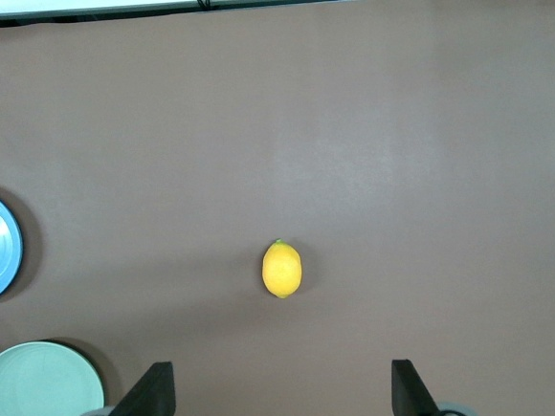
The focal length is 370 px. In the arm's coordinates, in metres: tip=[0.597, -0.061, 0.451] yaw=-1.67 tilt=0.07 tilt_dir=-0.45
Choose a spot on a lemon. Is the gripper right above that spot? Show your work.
Lemon: at (281, 270)
Going straight down, the gripper lands at: (292, 257)
Gap right in the picture ≈ -0.017 m
Gap up in the picture ≈ -0.019 m
Picture right, in the arm's axes = (cos(yaw), sin(yaw)) = (cos(-1.67), sin(-1.67)) = (-0.099, -0.995)
Picture up, in the arm's axes = (-sin(yaw), cos(yaw)) = (0.995, -0.099)
Move = gap right × picture right + gap up × picture up = -0.017 × (-0.099, -0.995) + (-0.019) × (0.995, -0.099) = (-0.017, 0.019) m
Target = tip + move = (0.597, -0.061) + (-0.017, 0.019) = (0.580, -0.042) m
Length of the move = √((-0.017)² + 0.019²) = 0.025 m
Lined up (within 0.02 m)? 0.025 ≥ 0.02, so no
